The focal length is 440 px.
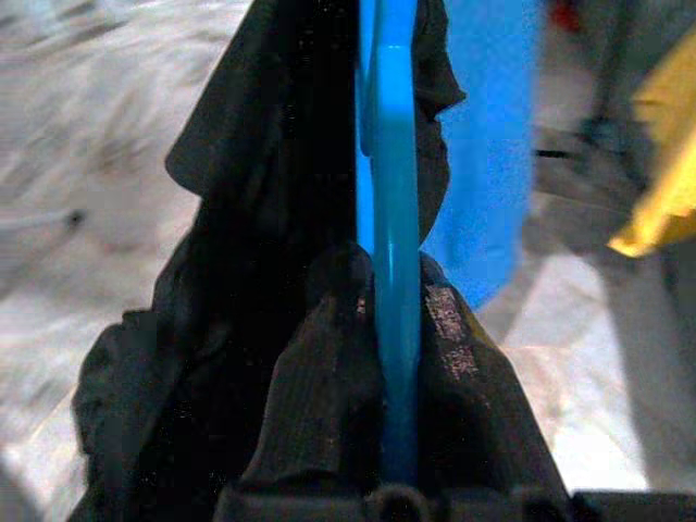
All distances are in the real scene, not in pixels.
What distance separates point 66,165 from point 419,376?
4.091 feet

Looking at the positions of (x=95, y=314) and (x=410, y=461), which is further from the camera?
(x=95, y=314)

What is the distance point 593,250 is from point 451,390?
999mm

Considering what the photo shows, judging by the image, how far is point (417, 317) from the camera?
0.07 m

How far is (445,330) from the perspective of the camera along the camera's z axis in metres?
0.07

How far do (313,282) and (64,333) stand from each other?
0.89m

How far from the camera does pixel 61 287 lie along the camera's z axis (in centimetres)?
85.6

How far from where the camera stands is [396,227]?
7.0 cm

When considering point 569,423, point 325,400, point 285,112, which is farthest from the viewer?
point 569,423

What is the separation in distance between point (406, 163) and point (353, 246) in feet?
0.10

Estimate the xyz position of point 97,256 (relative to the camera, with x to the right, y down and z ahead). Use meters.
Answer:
(-0.518, -0.007, 0.900)

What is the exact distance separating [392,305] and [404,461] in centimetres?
2.2

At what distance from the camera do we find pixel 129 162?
1.07 m

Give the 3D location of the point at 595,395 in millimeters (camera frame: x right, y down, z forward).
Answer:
(416, 229, 737)

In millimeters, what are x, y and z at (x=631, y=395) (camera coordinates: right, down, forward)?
(479, 230, 740)

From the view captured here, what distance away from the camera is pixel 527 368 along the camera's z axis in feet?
2.51

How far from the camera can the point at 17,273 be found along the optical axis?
874 millimetres

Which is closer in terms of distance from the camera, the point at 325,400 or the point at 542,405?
the point at 325,400

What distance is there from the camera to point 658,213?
56.5 cm

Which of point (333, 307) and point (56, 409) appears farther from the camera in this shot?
point (56, 409)

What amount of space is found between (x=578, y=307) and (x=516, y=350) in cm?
16.8

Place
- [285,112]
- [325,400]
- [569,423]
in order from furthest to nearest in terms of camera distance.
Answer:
[569,423]
[285,112]
[325,400]

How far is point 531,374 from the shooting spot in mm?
757
